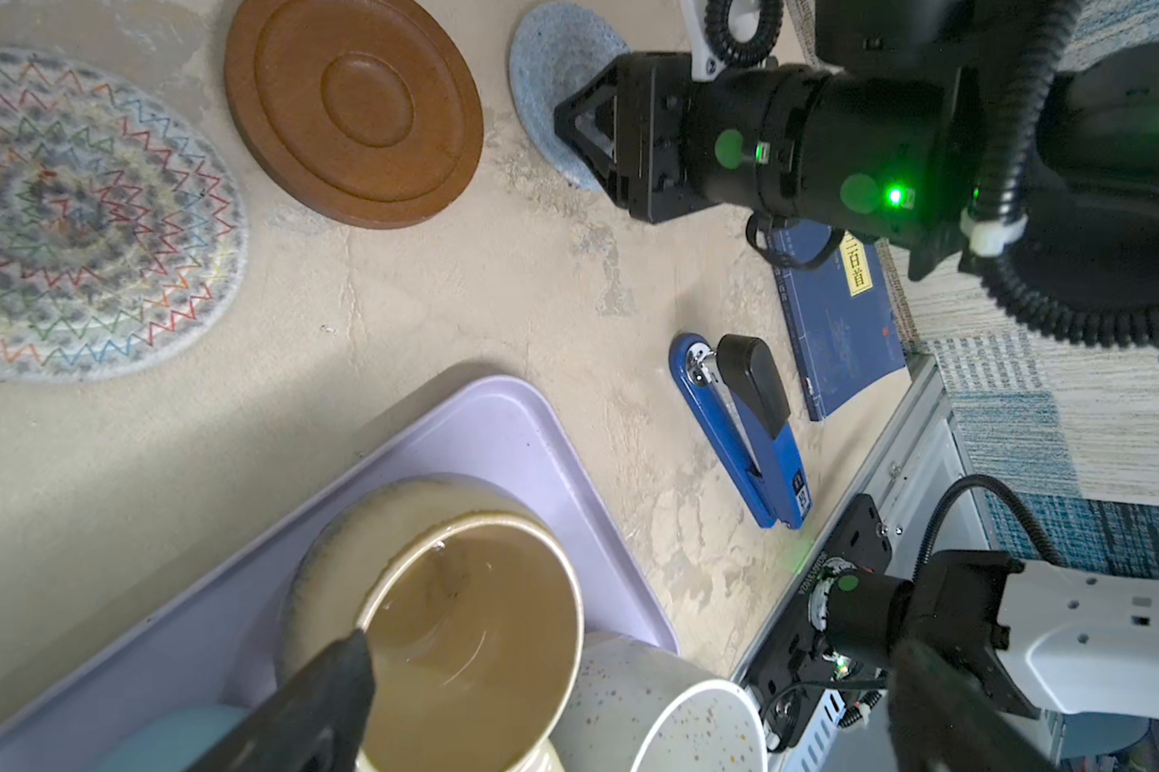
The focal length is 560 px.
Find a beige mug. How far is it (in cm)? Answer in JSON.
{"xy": [467, 648], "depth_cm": 22.8}
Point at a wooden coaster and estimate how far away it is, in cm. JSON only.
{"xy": [351, 86], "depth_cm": 24.5}
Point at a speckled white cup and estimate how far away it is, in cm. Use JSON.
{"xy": [678, 744], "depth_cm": 26.4}
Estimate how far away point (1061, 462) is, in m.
0.58
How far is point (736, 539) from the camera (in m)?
0.39
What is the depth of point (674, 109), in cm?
25.0
